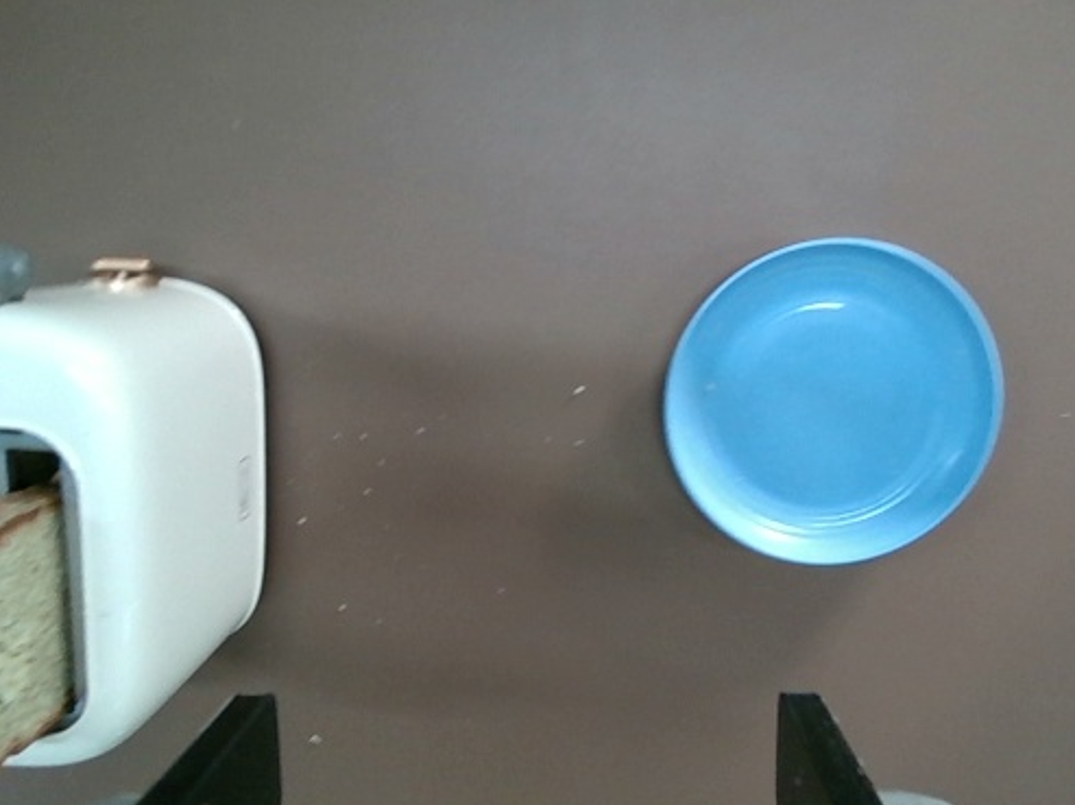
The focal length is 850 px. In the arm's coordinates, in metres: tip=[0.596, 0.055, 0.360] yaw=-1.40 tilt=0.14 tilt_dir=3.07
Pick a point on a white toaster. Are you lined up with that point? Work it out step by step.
White toaster: at (164, 448)
Going straight down, the gripper lands at: (587, 359)
Error right in the picture ~ -0.200 m
Error up in the picture ~ -0.015 m
Picture right, in the arm's axes = (cos(yaw), sin(yaw)) = (cos(-1.40), sin(-1.40)) = (0.170, -0.985)
Picture up, in the arm's axes = (-sin(yaw), cos(yaw)) = (0.985, 0.170)
Move = error right * picture right + error up * picture up = -0.200 * (0.170, -0.985) + (-0.015) * (0.985, 0.170) = (-0.049, 0.194) m
New position = tip + move = (0.596, 0.055) + (-0.049, 0.194) = (0.547, 0.249) m
Distance to move = sqrt((-0.049)**2 + 0.194**2) = 0.200 m
Lined up (within 0.02 m)? 0.200 >= 0.02, so no
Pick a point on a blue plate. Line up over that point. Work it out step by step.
Blue plate: at (834, 402)
Going straight down, the gripper lands at: (587, 359)
Error right in the picture ~ 0.150 m
Error up in the picture ~ -0.028 m
Picture right, in the arm's axes = (cos(yaw), sin(yaw)) = (cos(-1.40), sin(-1.40)) = (0.170, -0.985)
Picture up, in the arm's axes = (-sin(yaw), cos(yaw)) = (0.985, 0.170)
Move = error right * picture right + error up * picture up = 0.150 * (0.170, -0.985) + (-0.028) * (0.985, 0.170) = (-0.002, -0.153) m
New position = tip + move = (0.596, 0.055) + (-0.002, -0.153) = (0.594, -0.098) m
Distance to move = sqrt((-0.002)**2 + (-0.153)**2) = 0.153 m
Already lined up (within 0.02 m)? 0.153 >= 0.02, so no
